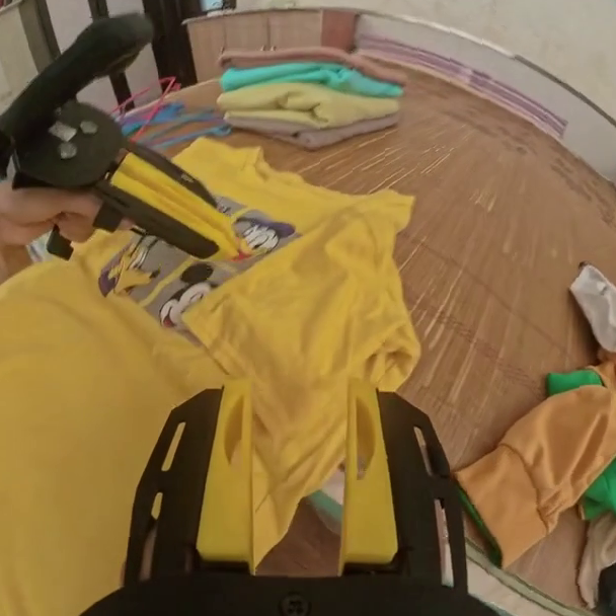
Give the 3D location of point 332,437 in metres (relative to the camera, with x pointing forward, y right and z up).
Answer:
(0.211, 0.021, -0.101)

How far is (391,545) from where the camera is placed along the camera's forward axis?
4.9cm

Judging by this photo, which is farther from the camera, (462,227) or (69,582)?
(462,227)

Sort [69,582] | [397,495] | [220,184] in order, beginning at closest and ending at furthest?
[397,495]
[69,582]
[220,184]

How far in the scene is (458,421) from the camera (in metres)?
0.247

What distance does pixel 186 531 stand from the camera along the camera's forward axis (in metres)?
0.049

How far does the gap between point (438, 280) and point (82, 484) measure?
45.1 cm

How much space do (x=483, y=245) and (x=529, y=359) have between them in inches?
7.89

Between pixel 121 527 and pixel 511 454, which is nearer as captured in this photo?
pixel 121 527

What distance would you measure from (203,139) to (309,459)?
578 mm

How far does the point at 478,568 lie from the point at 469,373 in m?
0.204

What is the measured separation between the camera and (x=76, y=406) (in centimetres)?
20.5

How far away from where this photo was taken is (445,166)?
57.9 centimetres

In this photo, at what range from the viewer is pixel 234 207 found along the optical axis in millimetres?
385

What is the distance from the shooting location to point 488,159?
0.674 m

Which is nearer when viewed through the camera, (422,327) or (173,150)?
(422,327)

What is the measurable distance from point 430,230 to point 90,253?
489 millimetres

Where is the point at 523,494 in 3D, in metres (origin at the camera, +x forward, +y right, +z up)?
(0.185, 0.211, -0.158)

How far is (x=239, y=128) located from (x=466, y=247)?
20.96 inches

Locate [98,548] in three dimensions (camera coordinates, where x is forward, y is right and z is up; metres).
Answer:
(0.134, -0.174, -0.185)

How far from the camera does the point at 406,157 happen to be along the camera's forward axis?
572 mm

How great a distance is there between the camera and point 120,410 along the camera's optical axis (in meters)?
0.210

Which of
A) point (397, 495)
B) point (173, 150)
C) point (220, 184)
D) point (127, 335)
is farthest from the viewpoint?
point (173, 150)
